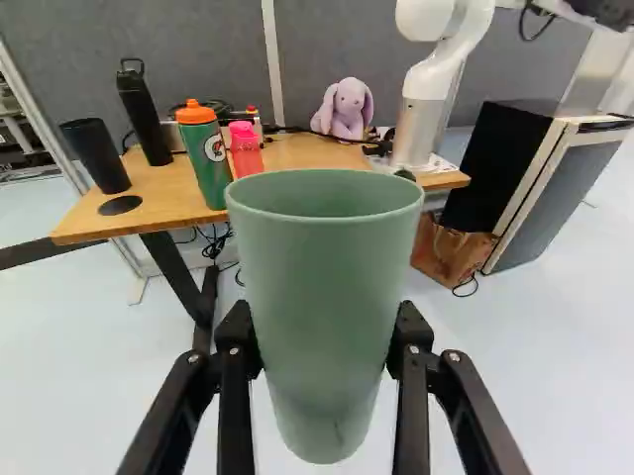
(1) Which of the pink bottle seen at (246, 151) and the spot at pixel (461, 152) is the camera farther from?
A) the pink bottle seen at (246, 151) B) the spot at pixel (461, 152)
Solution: B) the spot at pixel (461, 152)
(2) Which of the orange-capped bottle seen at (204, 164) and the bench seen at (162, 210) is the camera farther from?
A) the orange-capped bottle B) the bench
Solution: B) the bench
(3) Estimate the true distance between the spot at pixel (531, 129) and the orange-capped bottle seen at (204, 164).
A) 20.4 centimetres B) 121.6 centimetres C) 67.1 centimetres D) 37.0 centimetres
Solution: B) 121.6 centimetres
